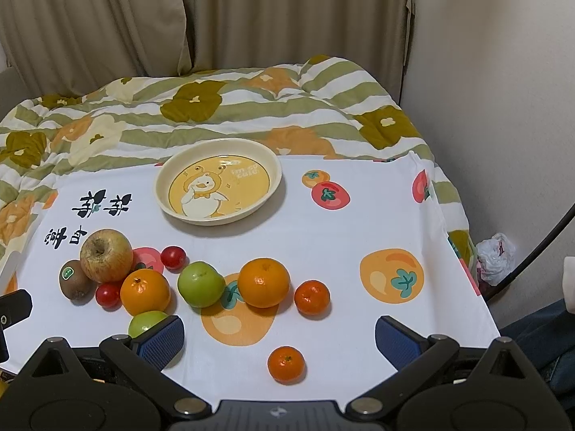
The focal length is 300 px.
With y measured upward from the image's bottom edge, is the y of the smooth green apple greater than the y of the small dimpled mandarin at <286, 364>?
yes

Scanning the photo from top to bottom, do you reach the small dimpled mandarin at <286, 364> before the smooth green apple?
no

